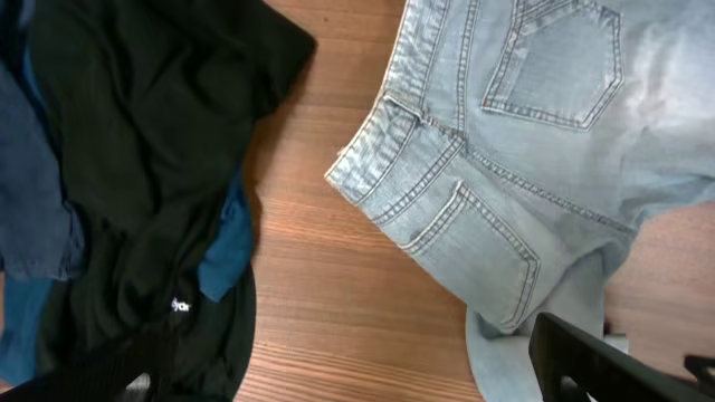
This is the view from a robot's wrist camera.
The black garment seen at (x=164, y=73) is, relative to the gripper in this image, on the left.
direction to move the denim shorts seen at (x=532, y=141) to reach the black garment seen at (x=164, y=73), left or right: left
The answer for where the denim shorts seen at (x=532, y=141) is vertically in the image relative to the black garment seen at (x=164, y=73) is down.
